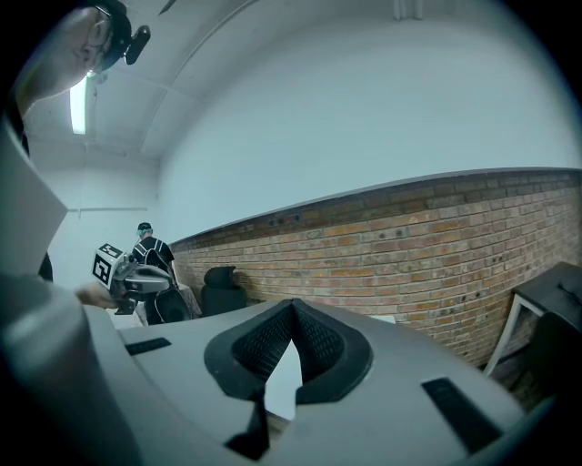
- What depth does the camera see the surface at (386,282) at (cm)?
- 62.0 centimetres
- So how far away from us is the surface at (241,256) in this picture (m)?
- 1.094 metres
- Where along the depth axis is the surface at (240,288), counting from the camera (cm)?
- 91.6 centimetres
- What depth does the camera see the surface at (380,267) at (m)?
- 0.634 metres
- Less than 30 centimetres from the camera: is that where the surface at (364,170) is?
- nope
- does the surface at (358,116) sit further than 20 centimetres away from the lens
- yep
